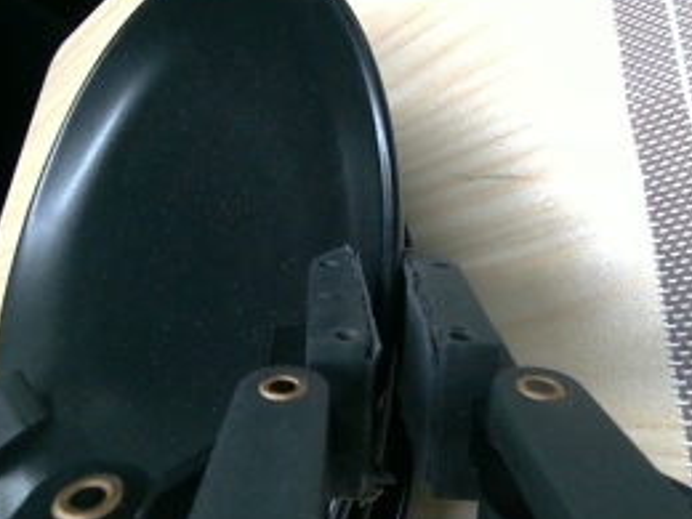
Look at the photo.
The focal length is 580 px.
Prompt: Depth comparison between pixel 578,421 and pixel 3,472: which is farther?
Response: Pixel 3,472

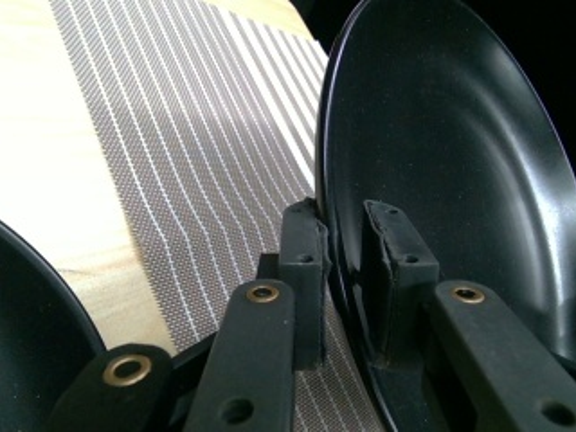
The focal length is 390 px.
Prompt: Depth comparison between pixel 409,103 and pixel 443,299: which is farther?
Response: Pixel 409,103

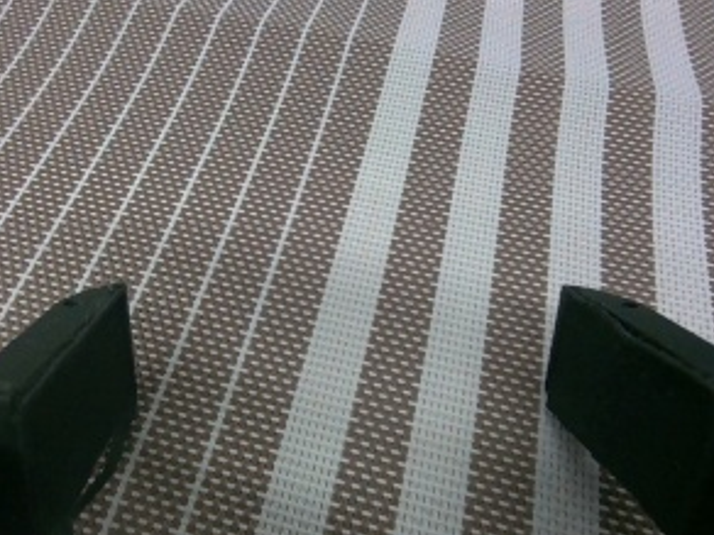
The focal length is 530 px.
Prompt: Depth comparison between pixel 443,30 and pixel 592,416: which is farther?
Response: Pixel 443,30

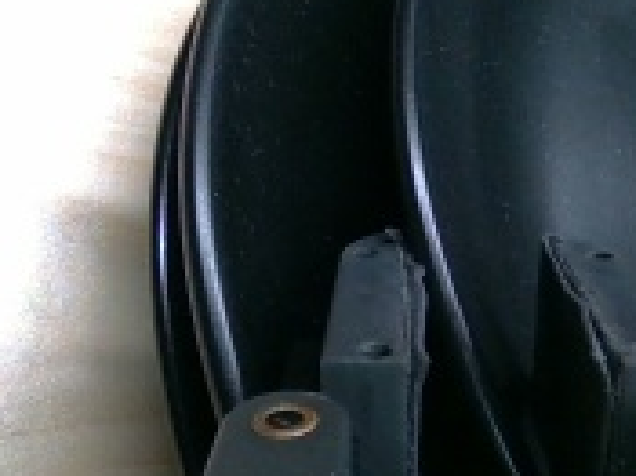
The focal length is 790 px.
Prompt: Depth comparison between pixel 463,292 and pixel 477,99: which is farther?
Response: Pixel 477,99

